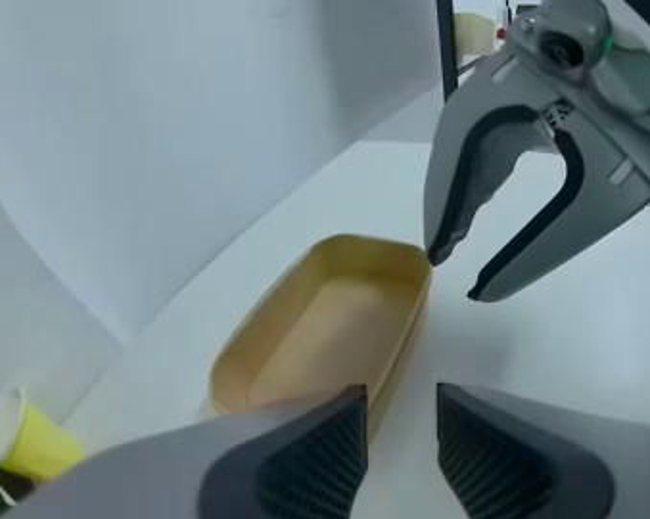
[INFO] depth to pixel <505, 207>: 28.7 centimetres
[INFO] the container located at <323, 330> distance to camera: 24.8 centimetres
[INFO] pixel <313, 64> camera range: 62.9 centimetres
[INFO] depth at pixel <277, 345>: 24.8 centimetres
